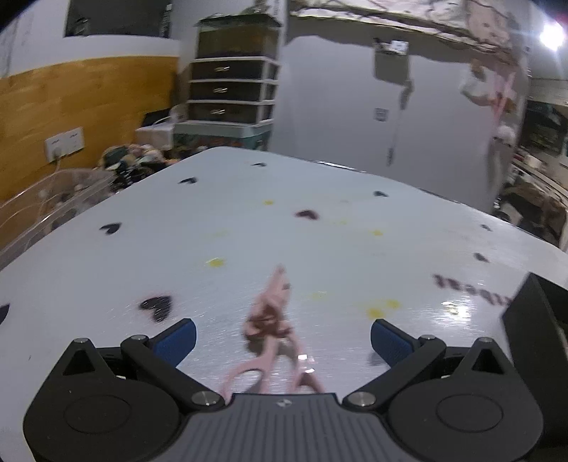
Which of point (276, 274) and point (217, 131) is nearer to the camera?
point (276, 274)

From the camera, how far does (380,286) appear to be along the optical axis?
0.262m

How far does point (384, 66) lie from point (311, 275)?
1051mm

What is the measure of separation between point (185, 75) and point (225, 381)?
1425 mm

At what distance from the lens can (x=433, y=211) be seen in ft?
1.495

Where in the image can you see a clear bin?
(42, 206)

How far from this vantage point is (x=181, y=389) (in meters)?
0.063

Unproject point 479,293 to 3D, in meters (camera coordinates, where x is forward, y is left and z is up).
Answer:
(0.267, -0.247, -0.043)

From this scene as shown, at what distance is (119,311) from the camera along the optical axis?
19.4 centimetres

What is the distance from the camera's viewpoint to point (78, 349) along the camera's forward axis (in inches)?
2.81

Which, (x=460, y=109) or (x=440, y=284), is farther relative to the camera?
(x=460, y=109)

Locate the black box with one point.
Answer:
(532, 320)

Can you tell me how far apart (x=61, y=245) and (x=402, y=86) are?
3.919 ft

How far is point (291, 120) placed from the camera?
107.5cm

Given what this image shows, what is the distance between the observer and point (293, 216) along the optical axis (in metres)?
0.360

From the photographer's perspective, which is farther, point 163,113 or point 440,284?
point 163,113

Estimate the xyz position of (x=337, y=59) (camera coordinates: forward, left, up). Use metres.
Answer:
(0.858, -0.226, 0.835)

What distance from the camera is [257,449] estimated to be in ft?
0.144

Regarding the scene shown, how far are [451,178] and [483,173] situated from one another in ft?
0.567
